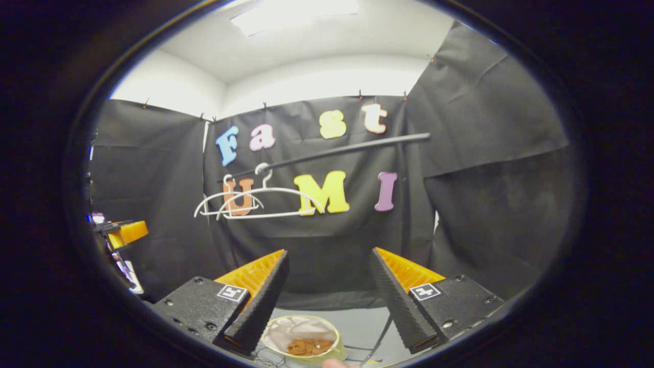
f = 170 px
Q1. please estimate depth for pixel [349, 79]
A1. 139.8 cm

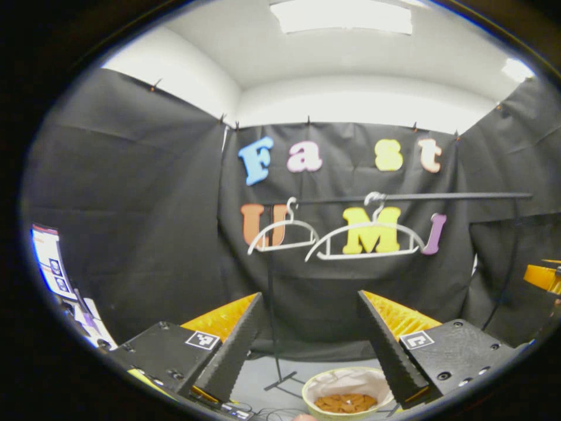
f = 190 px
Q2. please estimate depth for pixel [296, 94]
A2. 180.6 cm

